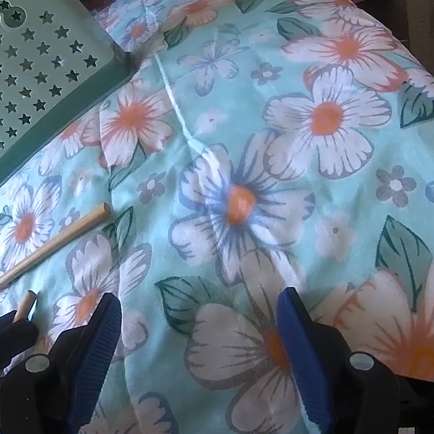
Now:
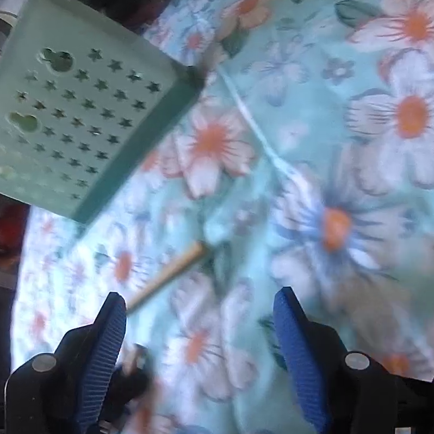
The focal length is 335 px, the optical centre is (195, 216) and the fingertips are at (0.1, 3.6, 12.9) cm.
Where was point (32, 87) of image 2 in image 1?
out of view
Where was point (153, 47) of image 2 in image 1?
[100, 27]
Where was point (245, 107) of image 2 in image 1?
[171, 92]
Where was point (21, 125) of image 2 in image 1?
out of view
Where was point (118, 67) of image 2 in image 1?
[64, 35]
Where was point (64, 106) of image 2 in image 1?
[3, 62]
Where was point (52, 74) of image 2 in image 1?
[2, 27]
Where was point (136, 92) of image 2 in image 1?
[73, 63]
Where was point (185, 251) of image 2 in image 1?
[88, 214]
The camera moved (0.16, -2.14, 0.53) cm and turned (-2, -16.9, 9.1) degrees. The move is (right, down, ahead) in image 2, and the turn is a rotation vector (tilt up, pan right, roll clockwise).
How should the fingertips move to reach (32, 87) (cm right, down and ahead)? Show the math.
Match in image 1: out of view, so can't triangulate
Depth by eye ≈ 20.7 cm
Right of the camera ≈ -11.7 cm
Down from the camera ≈ -9.2 cm
Offset = (right, down, depth) - fingertips = (-11.7, -9.2, 20.7) - (0.1, 3.6, 12.9) = (-11.8, -12.8, 7.8) cm
Would closing now pinch that exact spot? no
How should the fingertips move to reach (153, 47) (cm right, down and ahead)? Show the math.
Match in image 1: (100, 27)
Lens distortion: too large to triangulate
Depth by eye ≈ 23.3 cm
Right of the camera ≈ -3.3 cm
Down from the camera ≈ -13.0 cm
Offset = (right, down, depth) - fingertips = (-3.3, -13.0, 23.3) - (0.1, 3.6, 12.9) = (-3.4, -16.6, 10.4) cm
Would closing now pinch that exact spot? no
